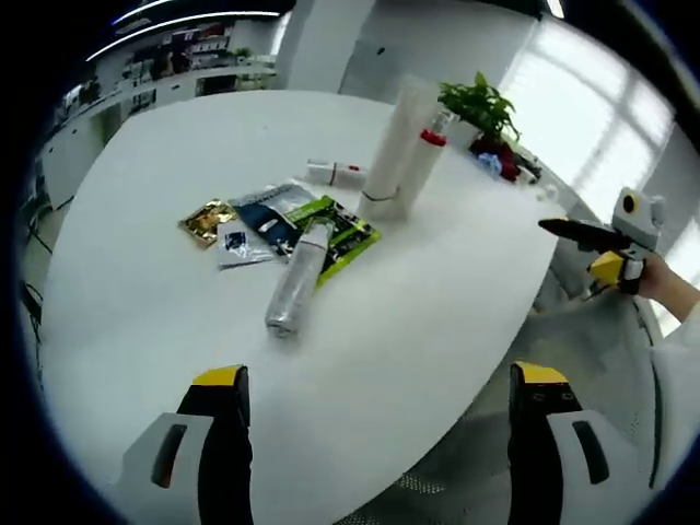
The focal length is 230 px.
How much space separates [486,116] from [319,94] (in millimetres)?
726

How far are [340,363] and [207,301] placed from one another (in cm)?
12.7

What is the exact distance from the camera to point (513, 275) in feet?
1.139

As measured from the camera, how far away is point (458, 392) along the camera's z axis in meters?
0.186

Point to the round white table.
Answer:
[142, 164]

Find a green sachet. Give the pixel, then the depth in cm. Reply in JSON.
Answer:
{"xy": [345, 228], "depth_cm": 27.1}

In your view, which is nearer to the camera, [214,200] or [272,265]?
[272,265]

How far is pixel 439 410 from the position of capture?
170 millimetres

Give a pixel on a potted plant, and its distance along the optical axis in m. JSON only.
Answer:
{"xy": [481, 104], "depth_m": 0.730}

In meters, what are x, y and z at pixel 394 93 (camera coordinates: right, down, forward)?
(0.260, -2.184, 2.259)

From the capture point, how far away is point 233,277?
0.185 metres

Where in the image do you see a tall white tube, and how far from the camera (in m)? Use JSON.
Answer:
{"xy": [394, 151], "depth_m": 0.229}

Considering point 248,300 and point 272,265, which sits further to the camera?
point 272,265

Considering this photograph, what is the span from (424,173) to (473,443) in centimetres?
31.2

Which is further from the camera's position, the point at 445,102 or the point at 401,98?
the point at 445,102

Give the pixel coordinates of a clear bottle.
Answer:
[293, 293]

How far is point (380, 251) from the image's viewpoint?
270 millimetres

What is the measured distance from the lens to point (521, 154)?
1222 millimetres

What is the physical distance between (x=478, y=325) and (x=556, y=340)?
0.121m

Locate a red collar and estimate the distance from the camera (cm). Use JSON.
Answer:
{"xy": [433, 138], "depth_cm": 24.0}

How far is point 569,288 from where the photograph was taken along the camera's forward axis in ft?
3.581

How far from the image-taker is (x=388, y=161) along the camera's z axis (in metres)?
0.239

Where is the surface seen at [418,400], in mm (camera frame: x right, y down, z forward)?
(38, 111, 171)
